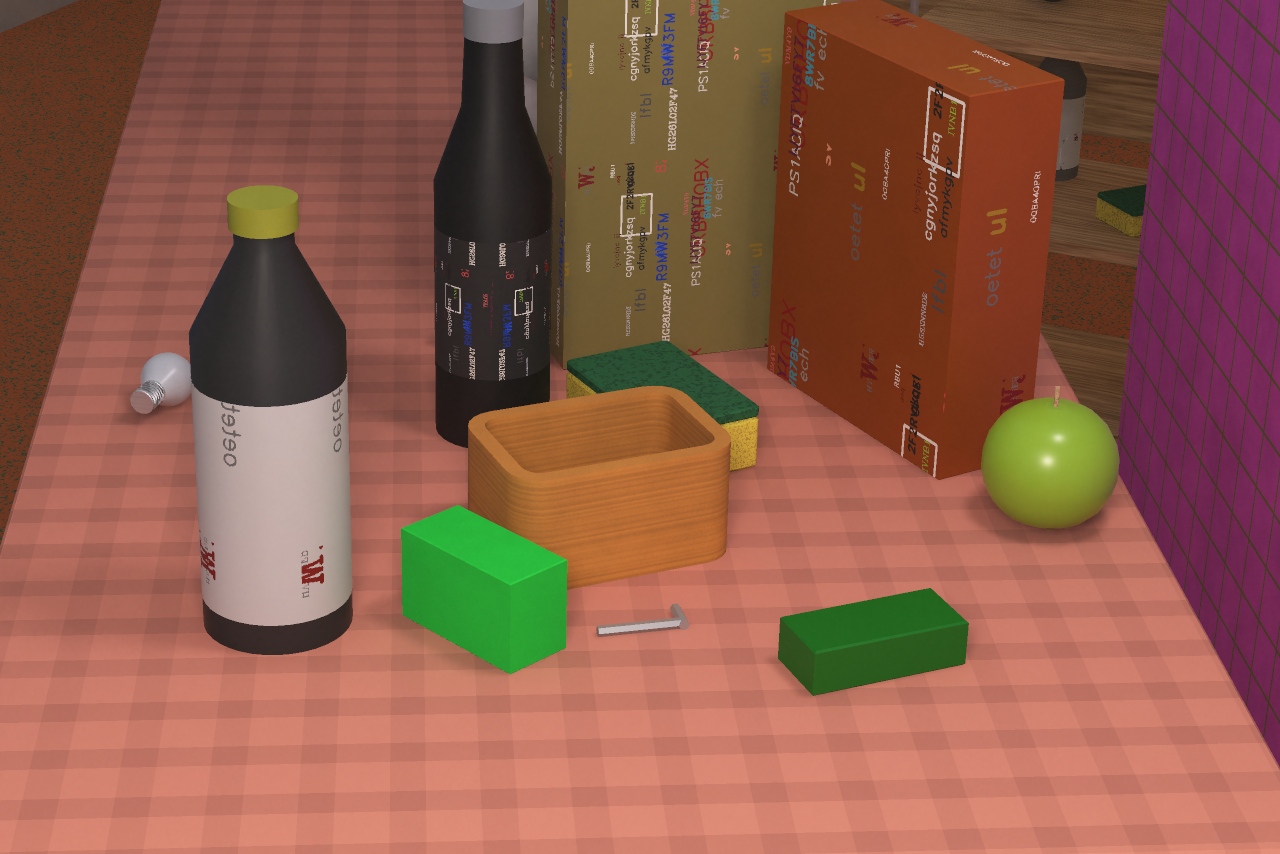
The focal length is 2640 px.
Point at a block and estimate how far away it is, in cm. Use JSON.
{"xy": [484, 588], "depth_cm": 116.0}
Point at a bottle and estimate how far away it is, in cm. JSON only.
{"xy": [271, 440], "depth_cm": 113.1}
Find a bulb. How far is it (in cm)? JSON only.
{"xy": [162, 383], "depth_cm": 138.8}
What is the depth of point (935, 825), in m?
1.067
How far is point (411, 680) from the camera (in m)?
1.159
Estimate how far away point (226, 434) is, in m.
1.133
